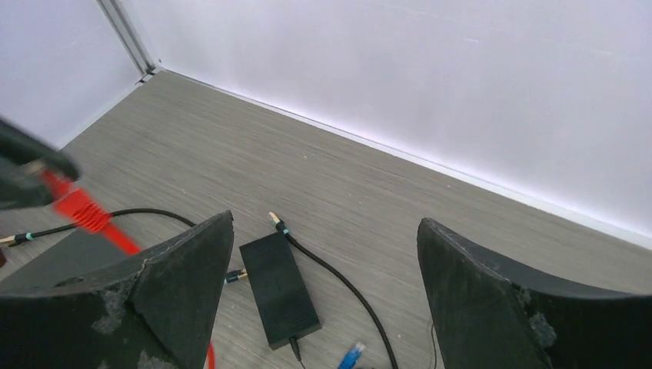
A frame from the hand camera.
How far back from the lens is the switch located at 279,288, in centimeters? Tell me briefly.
Looking through the camera, the switch located at 279,288 is about 42.6 centimeters away.
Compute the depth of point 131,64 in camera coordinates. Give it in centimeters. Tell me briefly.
Point 131,64 lies at roughly 76.3 centimeters from the camera.
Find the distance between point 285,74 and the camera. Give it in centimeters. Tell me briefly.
The estimated depth of point 285,74 from the camera is 59.4 centimeters.
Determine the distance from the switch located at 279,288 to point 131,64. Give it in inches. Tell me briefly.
The segment joining the switch located at 279,288 and point 131,64 has a length of 26.0 inches.
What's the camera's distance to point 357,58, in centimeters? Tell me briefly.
Relative to the camera, point 357,58 sits at a depth of 49.5 centimeters.
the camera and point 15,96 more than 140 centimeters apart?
No.
